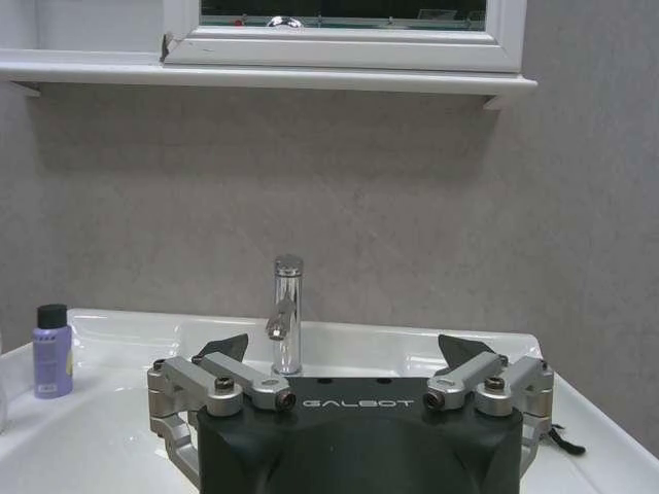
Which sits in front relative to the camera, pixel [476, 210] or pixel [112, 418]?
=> The nearer one is pixel [112, 418].
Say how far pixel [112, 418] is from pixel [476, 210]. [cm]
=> approx 58.9 cm
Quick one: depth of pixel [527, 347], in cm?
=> 61.4 cm.
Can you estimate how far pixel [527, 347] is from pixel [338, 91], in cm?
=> Close to 49.1 cm.
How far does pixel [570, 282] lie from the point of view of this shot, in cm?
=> Its depth is about 62.9 cm.
